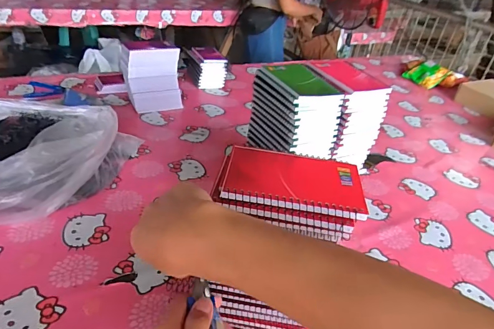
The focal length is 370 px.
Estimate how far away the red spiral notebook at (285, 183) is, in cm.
35.5
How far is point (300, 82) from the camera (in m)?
0.566
